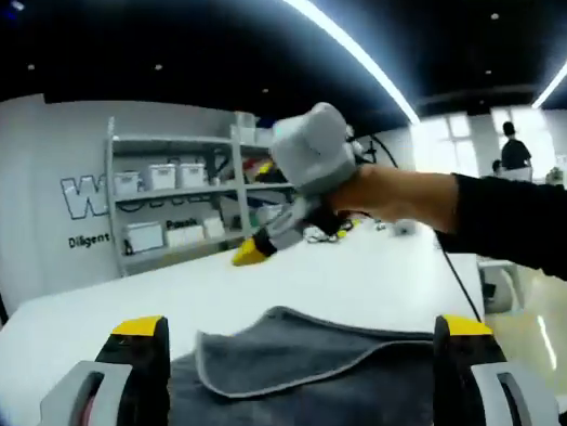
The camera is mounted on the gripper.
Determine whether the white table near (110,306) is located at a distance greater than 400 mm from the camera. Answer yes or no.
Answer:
Yes.
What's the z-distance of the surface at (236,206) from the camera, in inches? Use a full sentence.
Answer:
In camera coordinates, the surface at (236,206) has a depth of 131.2 in.
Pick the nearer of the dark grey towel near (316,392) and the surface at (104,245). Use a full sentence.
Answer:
Between the surface at (104,245) and the dark grey towel near (316,392), the nearer to the camera turns out to be the dark grey towel near (316,392).
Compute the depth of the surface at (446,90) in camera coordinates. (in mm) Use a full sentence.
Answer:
In this image, the depth of the surface at (446,90) is roughly 3244 mm.
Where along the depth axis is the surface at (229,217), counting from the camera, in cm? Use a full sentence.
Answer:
The range from the camera to the surface at (229,217) is 323.8 cm.
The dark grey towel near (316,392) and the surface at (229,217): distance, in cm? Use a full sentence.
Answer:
The vector from the dark grey towel near (316,392) to the surface at (229,217) has a length of 315.0 cm.
